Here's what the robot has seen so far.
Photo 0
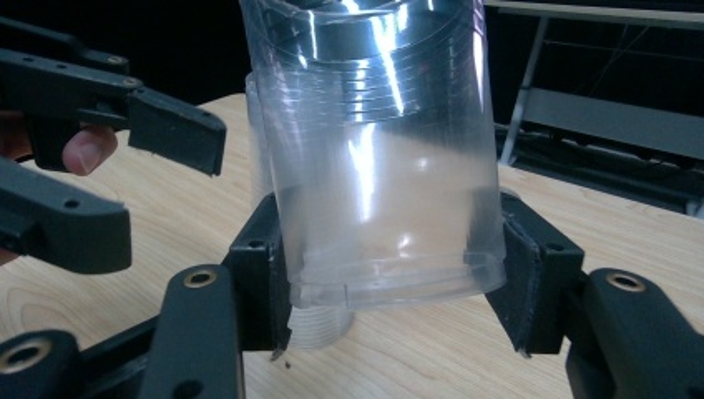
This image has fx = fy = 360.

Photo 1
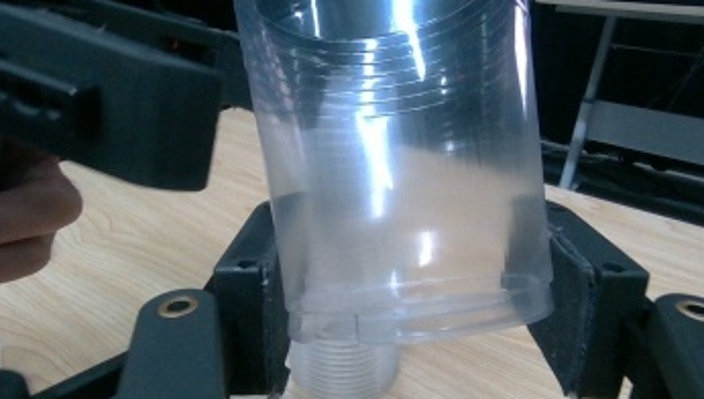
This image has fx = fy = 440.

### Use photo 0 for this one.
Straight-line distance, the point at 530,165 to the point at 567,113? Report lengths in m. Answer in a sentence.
The straight-line distance between the point at 530,165 and the point at 567,113 is 0.32 m.

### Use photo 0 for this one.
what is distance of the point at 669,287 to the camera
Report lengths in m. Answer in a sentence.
The scene depth at the point at 669,287 is 0.32 m.

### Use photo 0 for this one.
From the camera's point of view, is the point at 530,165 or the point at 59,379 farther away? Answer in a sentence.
Of the point at 59,379 and the point at 530,165, the one sitting further away is the point at 530,165.

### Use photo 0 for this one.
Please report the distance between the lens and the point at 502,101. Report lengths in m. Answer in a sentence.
By my estimate, the point at 502,101 is 2.00 m from the camera.

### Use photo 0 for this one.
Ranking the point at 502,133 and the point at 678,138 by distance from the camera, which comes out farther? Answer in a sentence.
Ranking the point at 502,133 and the point at 678,138 by depth, the farther comes out as the point at 502,133.

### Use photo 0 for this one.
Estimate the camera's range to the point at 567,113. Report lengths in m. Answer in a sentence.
The point at 567,113 lies at roughly 1.51 m from the camera.

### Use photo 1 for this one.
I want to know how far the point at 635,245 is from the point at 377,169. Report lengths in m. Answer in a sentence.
The direct distance between the point at 635,245 and the point at 377,169 works out to 0.43 m.

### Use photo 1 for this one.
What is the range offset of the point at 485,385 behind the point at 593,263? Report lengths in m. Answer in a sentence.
Relative to the camera, the point at 485,385 is deeper than the point at 593,263 by 0.20 m.

